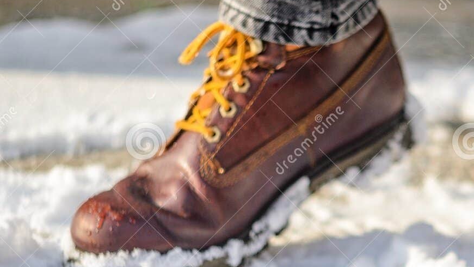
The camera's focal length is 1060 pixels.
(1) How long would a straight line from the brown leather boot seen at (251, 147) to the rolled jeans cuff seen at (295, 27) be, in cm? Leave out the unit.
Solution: 9.4
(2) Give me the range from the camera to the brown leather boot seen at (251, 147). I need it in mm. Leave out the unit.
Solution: 783
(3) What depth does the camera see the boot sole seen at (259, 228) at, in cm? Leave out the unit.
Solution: 80.1
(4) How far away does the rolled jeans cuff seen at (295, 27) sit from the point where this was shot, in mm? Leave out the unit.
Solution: 776
